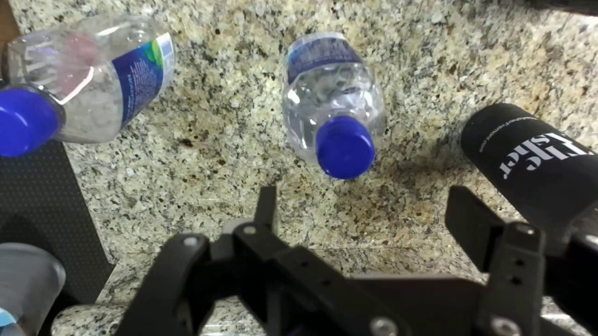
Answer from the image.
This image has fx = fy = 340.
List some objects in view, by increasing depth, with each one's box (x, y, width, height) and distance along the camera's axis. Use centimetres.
1. clear plastic bottle: [283, 33, 102, 146], 19.0 cm
2. clear plastic bottle: [0, 14, 175, 142], 19.1 cm
3. black cylindrical bottle: [461, 104, 137, 152], 25.2 cm
4. black textured mat: [0, 141, 114, 172], 142.0 cm

